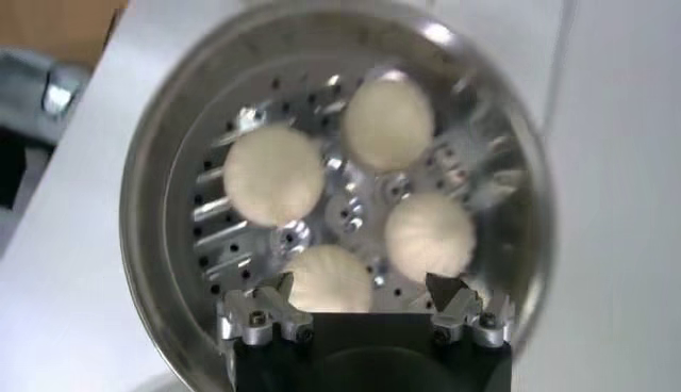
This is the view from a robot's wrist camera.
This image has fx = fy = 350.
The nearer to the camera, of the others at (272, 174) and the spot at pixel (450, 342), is the spot at pixel (450, 342).
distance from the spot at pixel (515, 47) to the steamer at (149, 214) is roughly 22 inches
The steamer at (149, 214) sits 9 inches from the camera.
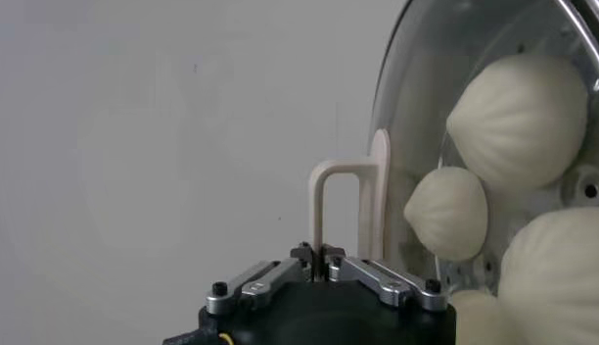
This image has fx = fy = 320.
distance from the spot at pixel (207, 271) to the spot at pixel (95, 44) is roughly 15 inches
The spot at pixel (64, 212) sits 20 inches from the camera.
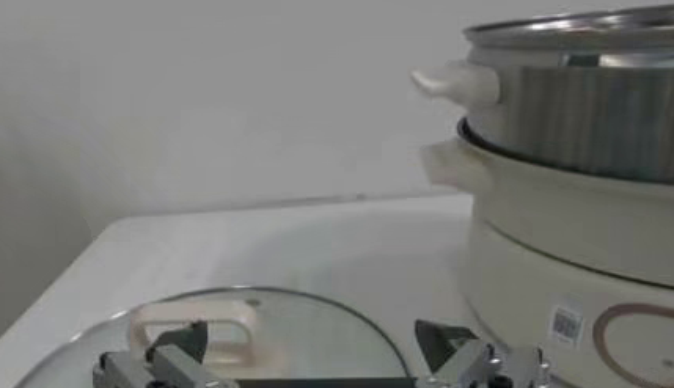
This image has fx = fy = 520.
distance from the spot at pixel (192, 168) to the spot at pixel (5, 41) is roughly 11 inches
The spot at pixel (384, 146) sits 27 inches from the camera.
